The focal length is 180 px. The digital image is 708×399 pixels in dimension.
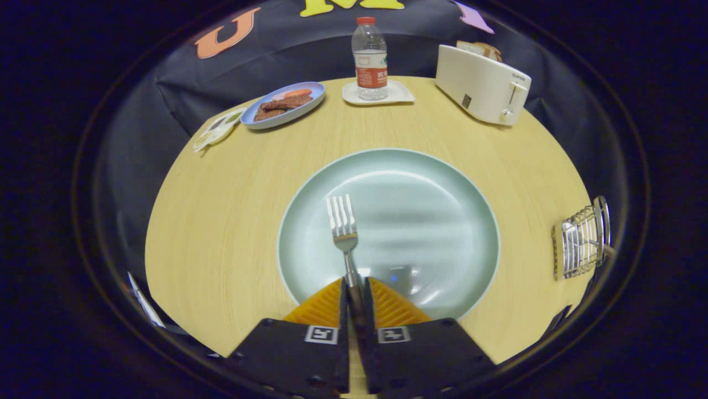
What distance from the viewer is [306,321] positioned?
75 mm

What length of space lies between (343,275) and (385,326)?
0.275 feet

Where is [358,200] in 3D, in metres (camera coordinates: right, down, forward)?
(-0.001, -0.004, 0.187)

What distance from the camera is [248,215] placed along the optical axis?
199 mm

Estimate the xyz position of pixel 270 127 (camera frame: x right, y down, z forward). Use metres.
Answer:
(-0.176, -0.174, 0.291)

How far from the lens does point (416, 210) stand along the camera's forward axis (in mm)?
177

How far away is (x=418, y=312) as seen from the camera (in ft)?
0.277

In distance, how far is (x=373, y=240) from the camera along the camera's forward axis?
0.550 ft

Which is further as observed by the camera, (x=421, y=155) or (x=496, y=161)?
(x=496, y=161)

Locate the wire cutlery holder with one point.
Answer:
(582, 239)

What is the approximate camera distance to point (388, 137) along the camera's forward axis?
0.798 ft

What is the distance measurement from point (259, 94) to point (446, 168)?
71.1cm

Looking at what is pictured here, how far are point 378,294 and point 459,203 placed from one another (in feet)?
0.447

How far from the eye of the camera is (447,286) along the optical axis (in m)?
0.136

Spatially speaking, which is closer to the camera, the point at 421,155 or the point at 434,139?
the point at 421,155

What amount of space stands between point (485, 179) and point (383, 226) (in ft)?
0.528

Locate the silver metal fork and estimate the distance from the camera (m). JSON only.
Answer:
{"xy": [344, 232], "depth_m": 0.172}

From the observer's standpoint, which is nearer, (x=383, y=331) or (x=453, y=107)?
(x=383, y=331)

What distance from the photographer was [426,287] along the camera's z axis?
14.0 cm
